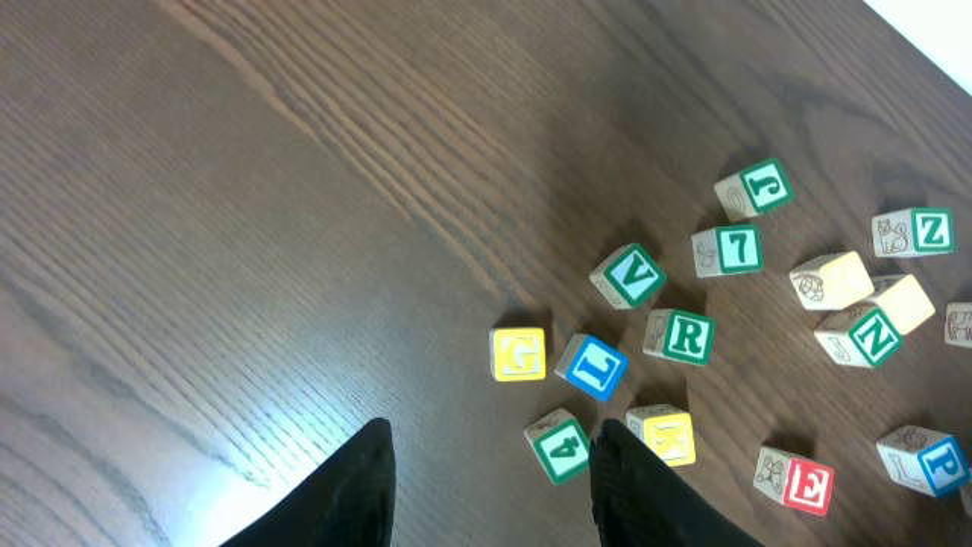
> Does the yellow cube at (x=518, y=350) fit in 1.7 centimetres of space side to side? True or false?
False
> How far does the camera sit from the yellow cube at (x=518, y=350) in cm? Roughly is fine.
29
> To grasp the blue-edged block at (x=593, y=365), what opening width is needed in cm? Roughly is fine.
4
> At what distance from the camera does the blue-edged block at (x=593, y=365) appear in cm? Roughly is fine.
29
